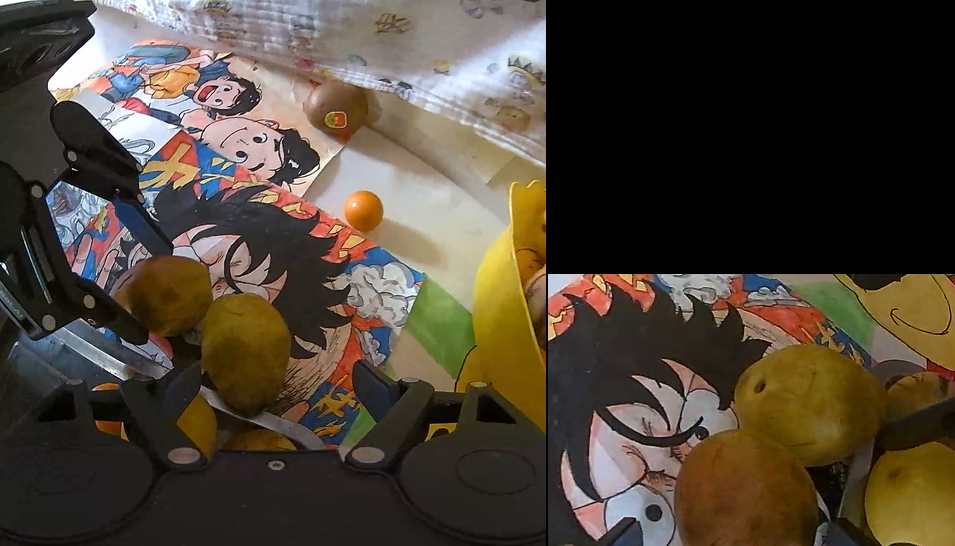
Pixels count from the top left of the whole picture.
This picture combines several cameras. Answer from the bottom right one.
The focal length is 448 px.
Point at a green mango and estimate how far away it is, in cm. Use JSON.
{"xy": [810, 404], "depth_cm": 17.2}
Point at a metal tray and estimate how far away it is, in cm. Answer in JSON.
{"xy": [855, 476], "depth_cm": 20.4}
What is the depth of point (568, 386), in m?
0.188
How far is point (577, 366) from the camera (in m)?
0.195
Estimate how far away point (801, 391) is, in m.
0.173
